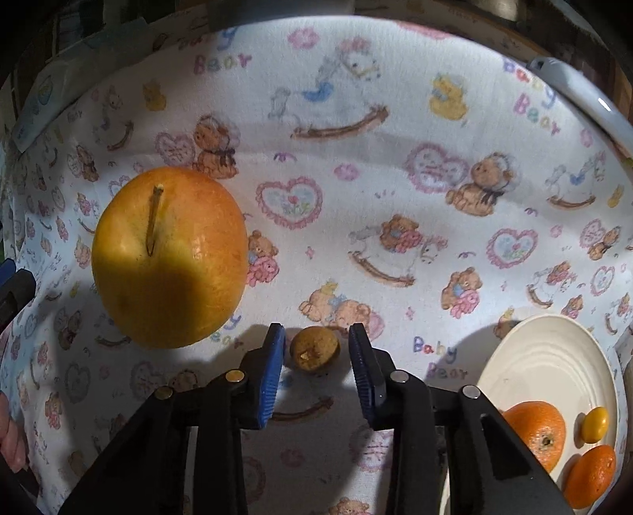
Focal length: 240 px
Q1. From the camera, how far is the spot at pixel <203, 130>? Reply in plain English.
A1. Its depth is about 9 centimeters.

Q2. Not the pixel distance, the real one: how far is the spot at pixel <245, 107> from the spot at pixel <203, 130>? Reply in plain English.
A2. It's about 3 centimeters.

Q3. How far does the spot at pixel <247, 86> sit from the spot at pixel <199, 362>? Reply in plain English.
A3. The distance is about 14 centimeters.

